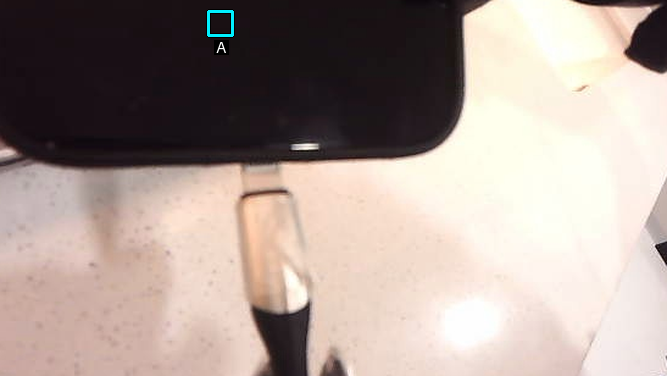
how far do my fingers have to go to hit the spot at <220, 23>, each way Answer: 13mm to the left; 54mm up; 22mm forward.
